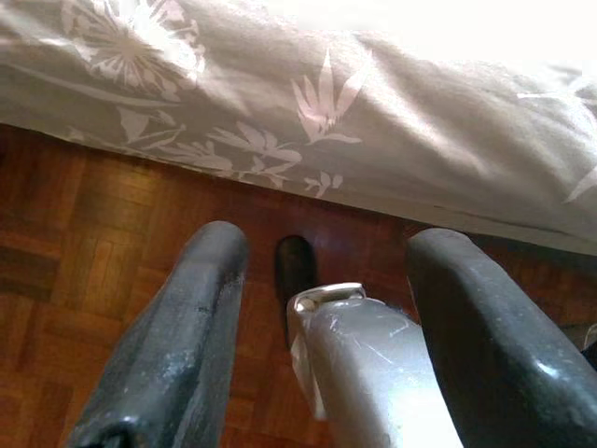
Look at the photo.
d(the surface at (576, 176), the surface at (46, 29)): 0.363 metres
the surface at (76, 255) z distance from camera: 0.653 metres
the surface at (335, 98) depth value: 0.244 metres
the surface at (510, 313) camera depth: 0.062 metres
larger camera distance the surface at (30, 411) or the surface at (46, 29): The surface at (30, 411)
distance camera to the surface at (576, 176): 0.251 metres
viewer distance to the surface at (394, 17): 0.224 metres
